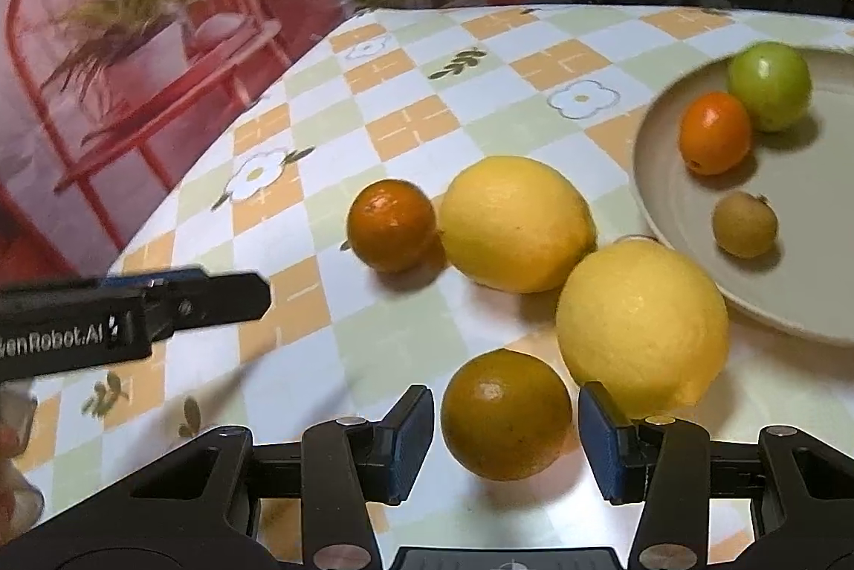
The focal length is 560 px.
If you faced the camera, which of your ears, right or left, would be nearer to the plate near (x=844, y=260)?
left
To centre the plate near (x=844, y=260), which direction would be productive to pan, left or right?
right
